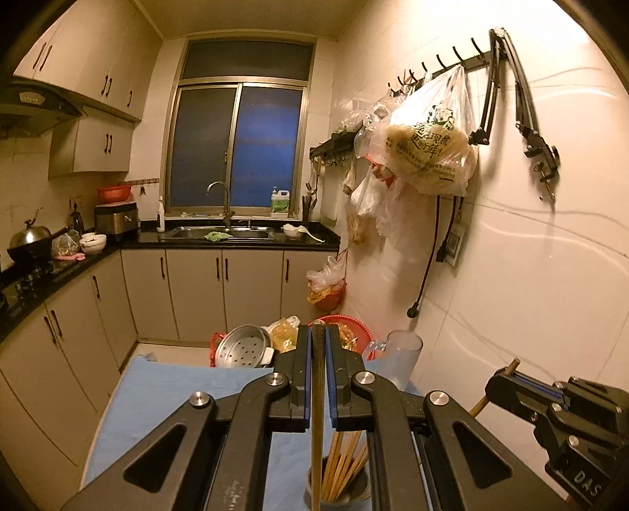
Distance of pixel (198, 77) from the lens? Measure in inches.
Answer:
53.8 in
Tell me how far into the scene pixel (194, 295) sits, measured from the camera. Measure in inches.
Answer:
54.7 in
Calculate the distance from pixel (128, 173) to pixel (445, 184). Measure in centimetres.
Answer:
216.0 cm
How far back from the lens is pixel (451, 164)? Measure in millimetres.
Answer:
425 mm
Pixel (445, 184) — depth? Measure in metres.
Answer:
0.465 m
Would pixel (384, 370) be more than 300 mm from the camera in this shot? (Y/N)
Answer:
Y
